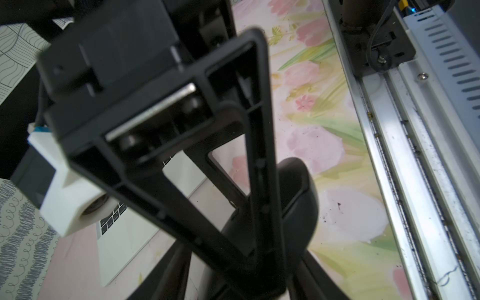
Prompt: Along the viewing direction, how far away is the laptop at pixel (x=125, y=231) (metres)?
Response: Maybe 0.341 meters.

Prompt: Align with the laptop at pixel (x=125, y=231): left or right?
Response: Left, as far as I can tell.

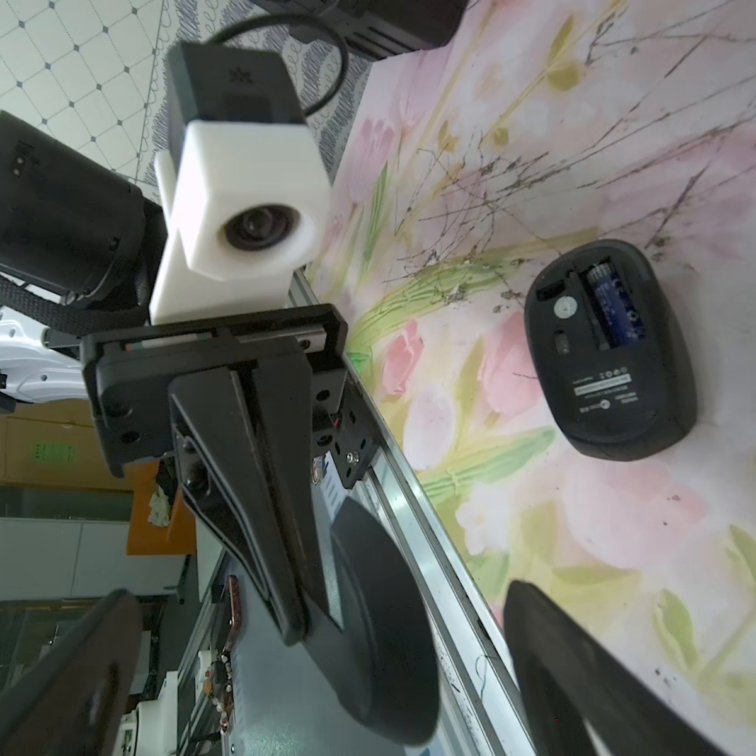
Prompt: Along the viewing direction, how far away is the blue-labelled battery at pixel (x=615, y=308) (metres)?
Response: Maybe 0.193 meters.

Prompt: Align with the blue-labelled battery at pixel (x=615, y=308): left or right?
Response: Right, as far as I can tell.

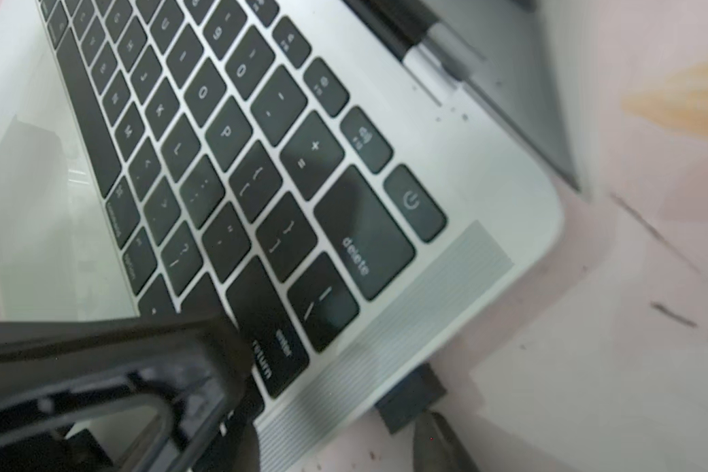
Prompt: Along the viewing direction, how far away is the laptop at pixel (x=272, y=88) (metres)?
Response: Maybe 0.128 meters.

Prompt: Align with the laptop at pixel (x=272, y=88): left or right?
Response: Left, as far as I can tell.

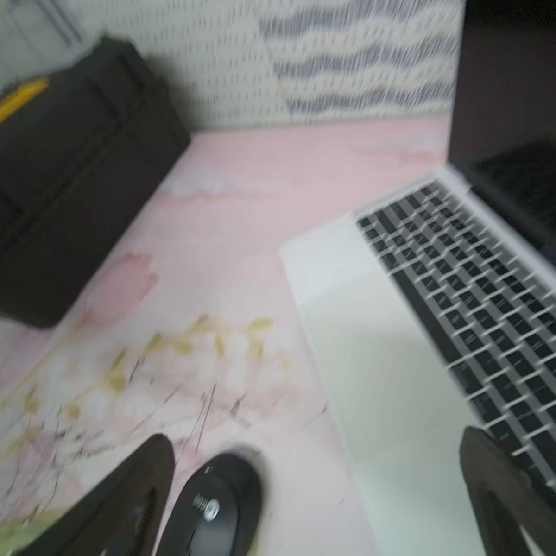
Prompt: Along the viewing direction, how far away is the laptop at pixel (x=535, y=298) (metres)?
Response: Maybe 0.249 meters.

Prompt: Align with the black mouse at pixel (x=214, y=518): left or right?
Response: Left, as far as I can tell.

